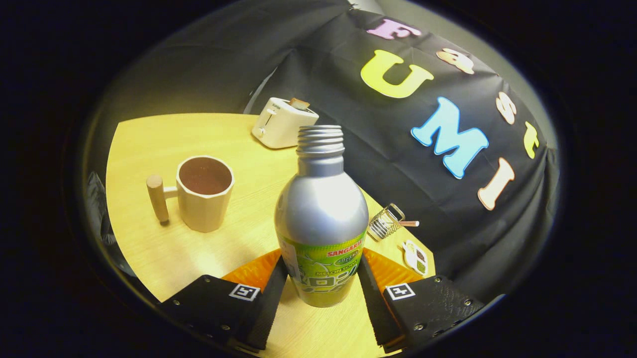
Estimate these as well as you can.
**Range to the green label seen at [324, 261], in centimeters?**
approximately 8.9 centimeters

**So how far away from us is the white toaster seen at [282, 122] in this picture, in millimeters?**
approximately 438 millimeters

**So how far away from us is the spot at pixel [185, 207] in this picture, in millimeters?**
approximately 151 millimeters

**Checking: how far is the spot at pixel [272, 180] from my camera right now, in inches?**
approximately 15.3 inches

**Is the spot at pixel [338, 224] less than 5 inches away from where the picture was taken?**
yes

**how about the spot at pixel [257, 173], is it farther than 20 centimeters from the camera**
yes

